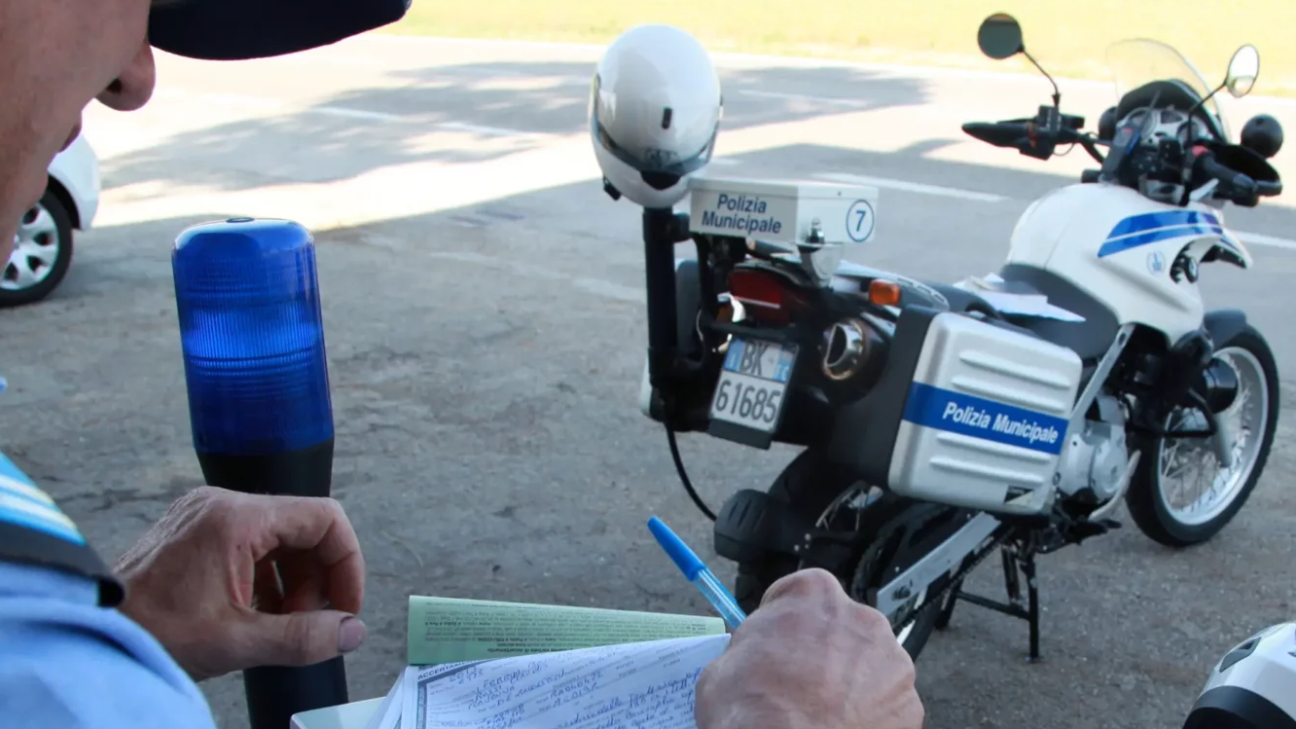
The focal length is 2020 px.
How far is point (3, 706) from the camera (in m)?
0.535
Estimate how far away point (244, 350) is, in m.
1.433
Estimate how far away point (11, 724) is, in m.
0.535
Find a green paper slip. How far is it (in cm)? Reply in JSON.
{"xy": [531, 628], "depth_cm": 105.2}
